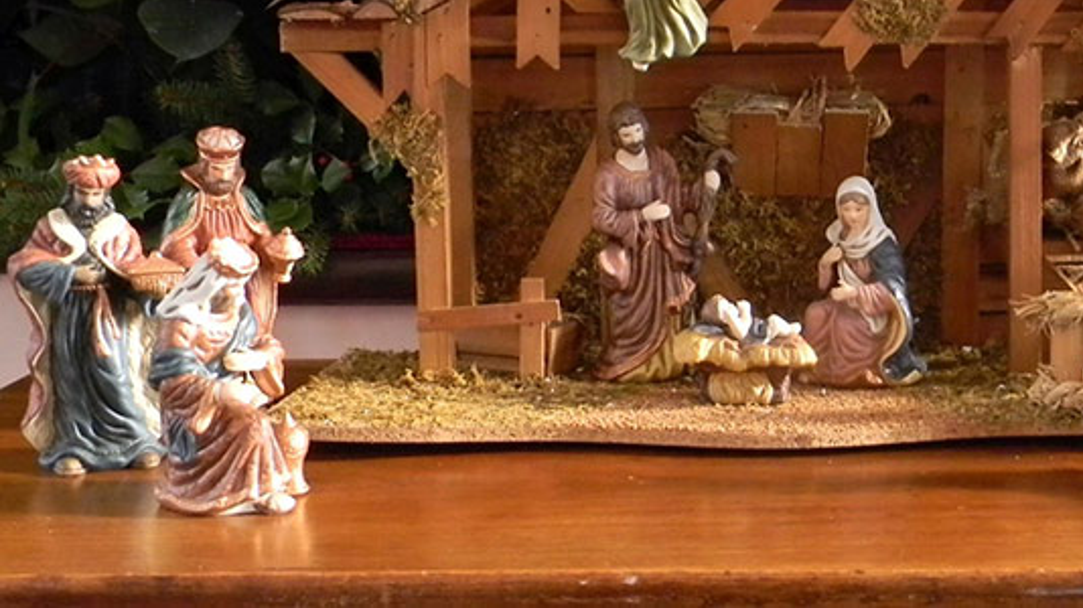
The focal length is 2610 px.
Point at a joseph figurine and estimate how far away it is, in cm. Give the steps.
Pixel: (643, 252)
Endpoints: (635, 106), (643, 382)
Size in pixels = √((643 - 635)² + (382 - 106)²) = 276 px
True size ≈ 15.5 cm
Distance = focal length · true size / size in pixels = 2610 · 15.5 / 276 = 146.6 cm
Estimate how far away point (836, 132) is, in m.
1.490
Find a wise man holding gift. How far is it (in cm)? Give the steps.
Pixel: (224, 217)
Endpoints: (197, 134), (268, 333)
Size in pixels = √((268 - 197)² + (333 - 134)²) = 211 px
True size ≈ 11.3 cm
Distance = focal length · true size / size in pixels = 2610 · 11.3 / 211 = 139.8 cm
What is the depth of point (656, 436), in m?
1.370
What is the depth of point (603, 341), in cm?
149.1
